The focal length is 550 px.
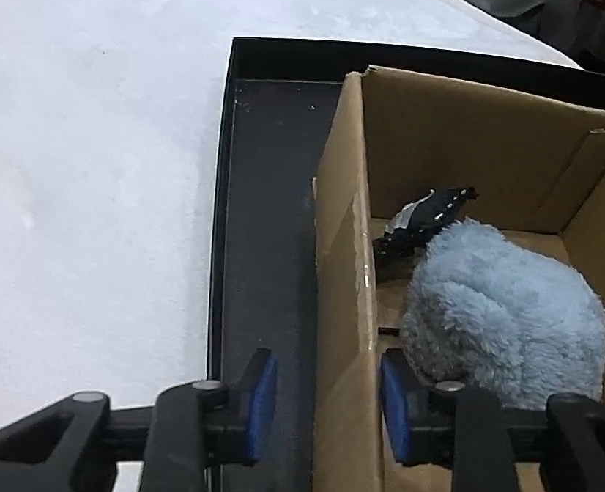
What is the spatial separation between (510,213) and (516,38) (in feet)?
0.779

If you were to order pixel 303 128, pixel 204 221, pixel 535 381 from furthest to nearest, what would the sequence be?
pixel 303 128
pixel 204 221
pixel 535 381

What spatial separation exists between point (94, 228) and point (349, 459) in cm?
19.9

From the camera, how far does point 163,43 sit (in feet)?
1.303

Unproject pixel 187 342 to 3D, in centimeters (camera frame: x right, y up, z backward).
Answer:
(-5.5, -4.6, -25.2)

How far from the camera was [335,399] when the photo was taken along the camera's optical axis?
178mm

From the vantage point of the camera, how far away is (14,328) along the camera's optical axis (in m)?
0.246

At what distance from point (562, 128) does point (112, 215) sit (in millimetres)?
243

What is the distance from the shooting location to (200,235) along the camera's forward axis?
0.291 m

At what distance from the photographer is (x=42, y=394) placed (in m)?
0.227

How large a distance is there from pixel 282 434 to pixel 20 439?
6.43 inches

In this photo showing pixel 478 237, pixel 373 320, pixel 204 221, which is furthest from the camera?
pixel 204 221

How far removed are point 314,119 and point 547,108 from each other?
16.3cm

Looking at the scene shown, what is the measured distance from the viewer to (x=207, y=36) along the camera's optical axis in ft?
1.334

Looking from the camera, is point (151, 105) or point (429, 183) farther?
point (151, 105)

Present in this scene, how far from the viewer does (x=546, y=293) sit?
18.9 centimetres

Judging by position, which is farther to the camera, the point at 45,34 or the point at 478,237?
the point at 45,34

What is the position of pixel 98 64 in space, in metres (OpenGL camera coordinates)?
(-0.155, 0.135, -0.376)

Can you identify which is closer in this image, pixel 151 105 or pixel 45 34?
pixel 151 105

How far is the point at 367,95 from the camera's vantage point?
0.771ft

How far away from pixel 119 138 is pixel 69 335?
0.139m

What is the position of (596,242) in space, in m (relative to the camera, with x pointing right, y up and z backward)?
(0.158, 0.001, -0.264)

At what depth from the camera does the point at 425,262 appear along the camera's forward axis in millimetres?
229
